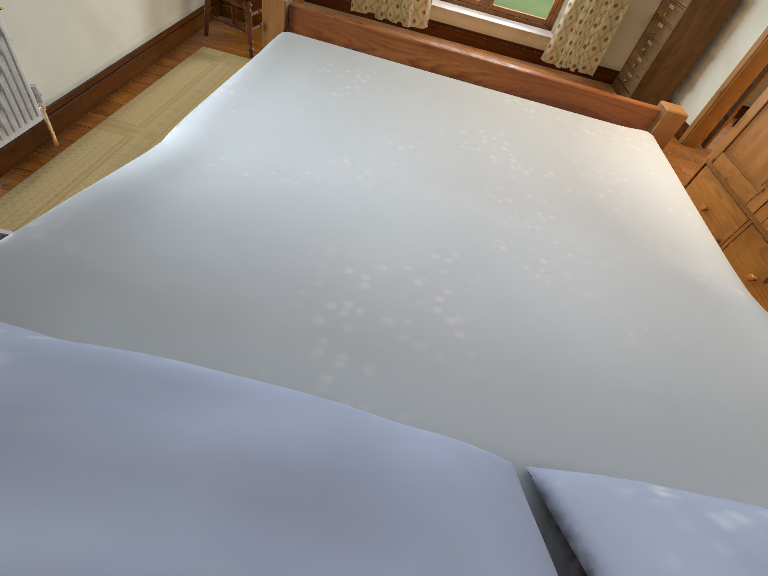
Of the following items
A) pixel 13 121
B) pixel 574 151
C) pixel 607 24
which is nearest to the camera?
pixel 574 151

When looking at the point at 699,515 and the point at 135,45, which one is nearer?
the point at 699,515

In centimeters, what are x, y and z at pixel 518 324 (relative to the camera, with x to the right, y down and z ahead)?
(24.0, 6.5, 74.8)

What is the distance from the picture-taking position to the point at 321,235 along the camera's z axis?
2.713 feet

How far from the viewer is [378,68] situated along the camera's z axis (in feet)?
5.24

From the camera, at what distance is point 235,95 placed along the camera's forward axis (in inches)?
48.65

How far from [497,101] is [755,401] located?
4.250 ft

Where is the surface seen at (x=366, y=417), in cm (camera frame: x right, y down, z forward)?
(-1.7, 12.8, 41.4)

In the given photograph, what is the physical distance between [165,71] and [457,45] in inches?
104.69

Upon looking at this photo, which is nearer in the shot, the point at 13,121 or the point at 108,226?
the point at 108,226

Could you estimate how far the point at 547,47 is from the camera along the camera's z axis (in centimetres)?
391.4

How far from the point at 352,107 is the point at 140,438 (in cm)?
126.2

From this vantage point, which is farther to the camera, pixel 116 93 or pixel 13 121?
pixel 116 93

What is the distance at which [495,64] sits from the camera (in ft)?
5.55

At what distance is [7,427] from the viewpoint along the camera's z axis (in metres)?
0.26

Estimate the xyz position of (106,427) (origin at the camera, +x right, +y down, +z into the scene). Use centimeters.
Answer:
(-18.8, 9.5, 28.4)

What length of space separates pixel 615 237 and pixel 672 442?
679 millimetres

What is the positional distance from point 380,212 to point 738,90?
11.872 ft

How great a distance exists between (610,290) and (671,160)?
297.9cm

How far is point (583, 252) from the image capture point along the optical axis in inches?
40.71

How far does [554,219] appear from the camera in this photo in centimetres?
114.5

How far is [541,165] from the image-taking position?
1344mm

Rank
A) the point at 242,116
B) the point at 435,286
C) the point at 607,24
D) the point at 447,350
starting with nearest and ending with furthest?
the point at 447,350 < the point at 435,286 < the point at 242,116 < the point at 607,24
